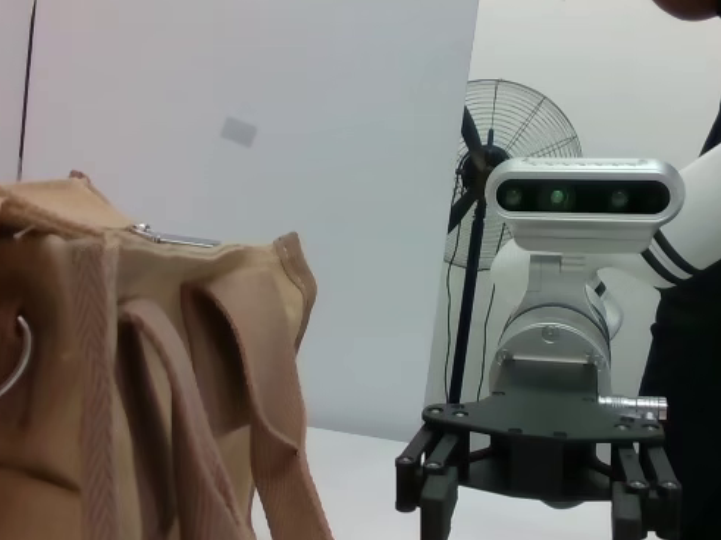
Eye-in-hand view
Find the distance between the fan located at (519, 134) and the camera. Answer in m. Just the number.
2.47
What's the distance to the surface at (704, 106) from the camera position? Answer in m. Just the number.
2.37
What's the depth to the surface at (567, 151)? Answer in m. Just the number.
2.45
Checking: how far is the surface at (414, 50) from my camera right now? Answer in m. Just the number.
0.80
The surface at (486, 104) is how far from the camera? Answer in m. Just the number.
2.48
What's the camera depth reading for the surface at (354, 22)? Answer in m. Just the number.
0.80
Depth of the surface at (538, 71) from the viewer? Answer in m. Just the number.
2.39
